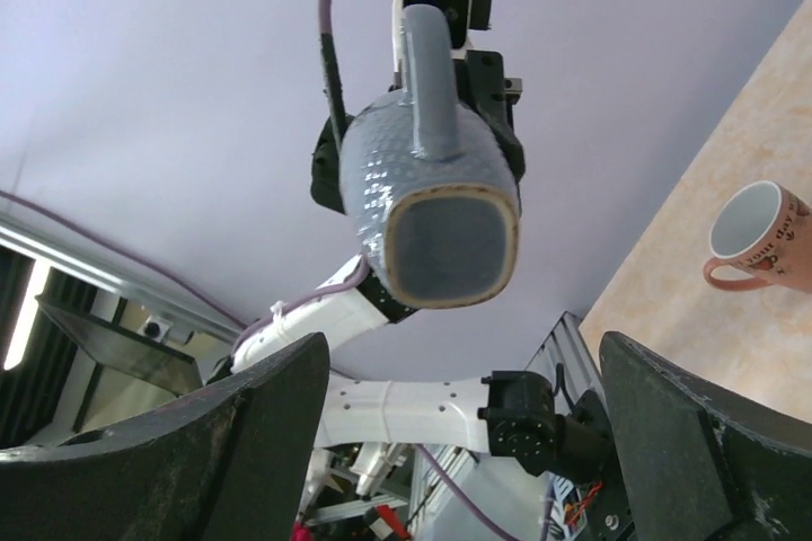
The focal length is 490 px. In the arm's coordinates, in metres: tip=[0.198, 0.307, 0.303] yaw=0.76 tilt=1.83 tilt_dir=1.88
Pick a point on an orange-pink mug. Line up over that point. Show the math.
Orange-pink mug: pixel (775, 241)
Spot straight below the gripper: below the picture
Offset right in the picture ≈ 0.092 m
Offset up in the picture ≈ 0.203 m
Picture right, in the arm's axes = (cos(yaw), sin(yaw)) = (cos(0.76), sin(0.76)) = (0.725, 0.689)
Picture up, in the arm's axes = (-sin(yaw), cos(yaw)) = (-0.689, 0.725)
Move = offset right * picture right + offset up * picture up = 0.092 * (0.725, 0.689) + 0.203 * (-0.689, 0.725) = (-0.073, 0.211) m
Goal = tip + move = (0.198, 0.307) + (-0.073, 0.211) = (0.125, 0.518) m
Length of the move = sqrt((-0.073)^2 + 0.211^2) = 0.223 m
Lined up before the move (within 0.02 m)? 0.223 >= 0.02, so no
